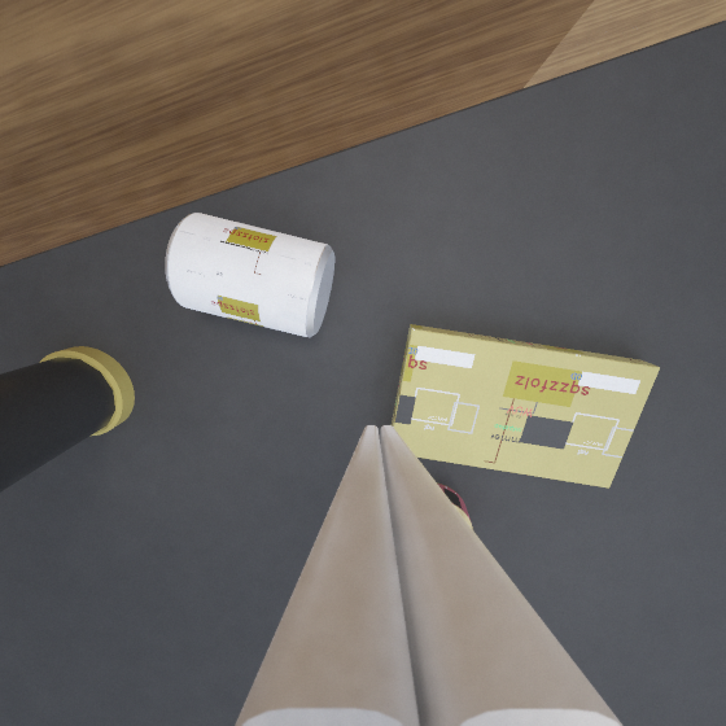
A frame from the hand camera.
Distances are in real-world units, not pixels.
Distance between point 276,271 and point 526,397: 23.5 cm
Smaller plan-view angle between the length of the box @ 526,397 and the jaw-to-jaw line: 8 degrees
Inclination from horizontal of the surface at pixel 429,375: 0 degrees
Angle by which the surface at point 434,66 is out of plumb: 0 degrees
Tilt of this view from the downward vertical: 17 degrees
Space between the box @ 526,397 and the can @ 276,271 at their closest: 7.7 cm
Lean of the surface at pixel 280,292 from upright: 88 degrees
